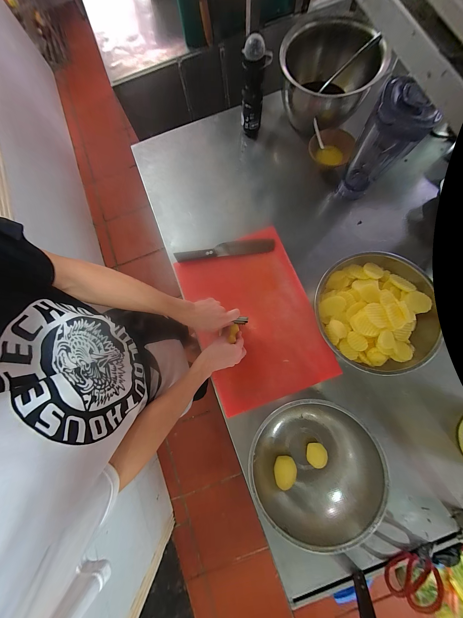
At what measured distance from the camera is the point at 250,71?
2.056ft

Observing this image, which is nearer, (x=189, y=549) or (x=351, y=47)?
(x=351, y=47)

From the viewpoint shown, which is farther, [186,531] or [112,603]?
[186,531]

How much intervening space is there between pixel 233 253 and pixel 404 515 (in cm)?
87.0

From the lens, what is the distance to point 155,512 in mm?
1178

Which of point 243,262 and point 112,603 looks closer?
point 243,262

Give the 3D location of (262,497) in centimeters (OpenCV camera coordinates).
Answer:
(7.9, 48.5, 52.0)

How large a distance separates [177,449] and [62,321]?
1.54 meters

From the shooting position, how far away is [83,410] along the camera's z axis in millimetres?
257

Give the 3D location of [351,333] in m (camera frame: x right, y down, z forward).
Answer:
(0.310, 0.062, 0.521)

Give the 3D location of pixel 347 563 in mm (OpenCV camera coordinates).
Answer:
(303, 667, 530)

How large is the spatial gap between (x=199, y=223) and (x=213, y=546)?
6.178 feet

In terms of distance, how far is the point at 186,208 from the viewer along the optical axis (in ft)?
2.41

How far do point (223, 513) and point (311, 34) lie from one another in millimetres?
2410

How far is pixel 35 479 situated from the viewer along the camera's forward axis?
18.2 centimetres

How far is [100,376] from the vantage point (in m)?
0.29

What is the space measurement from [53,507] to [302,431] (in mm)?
557

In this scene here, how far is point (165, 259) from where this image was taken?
1729mm

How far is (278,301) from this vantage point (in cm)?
63.1

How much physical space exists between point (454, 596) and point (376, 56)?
2640 millimetres

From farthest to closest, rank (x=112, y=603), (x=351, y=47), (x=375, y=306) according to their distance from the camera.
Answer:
(x=112, y=603) > (x=351, y=47) > (x=375, y=306)

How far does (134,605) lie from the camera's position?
0.86 m

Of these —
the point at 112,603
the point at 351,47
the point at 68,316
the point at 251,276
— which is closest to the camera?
the point at 68,316
